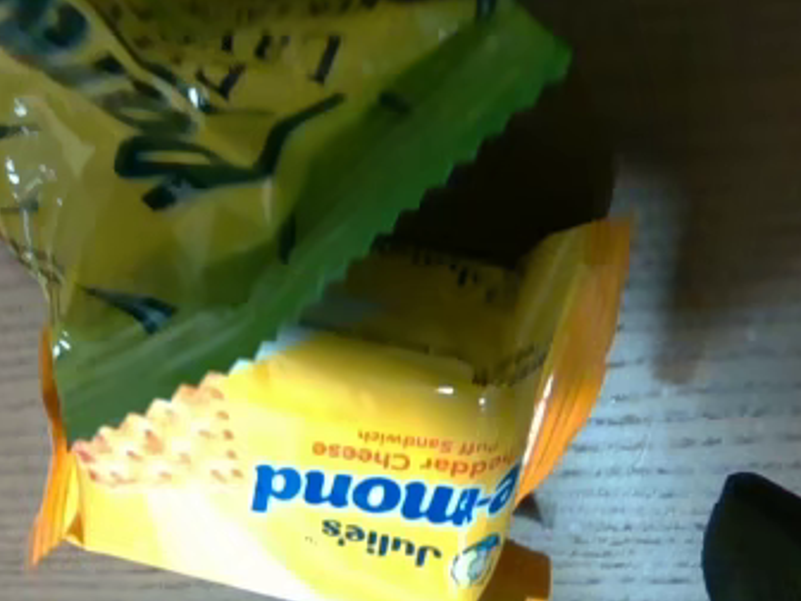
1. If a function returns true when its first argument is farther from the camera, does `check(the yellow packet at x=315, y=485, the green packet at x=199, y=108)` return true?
yes
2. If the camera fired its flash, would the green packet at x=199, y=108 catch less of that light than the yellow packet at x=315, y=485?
no
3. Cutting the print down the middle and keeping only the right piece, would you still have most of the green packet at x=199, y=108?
no
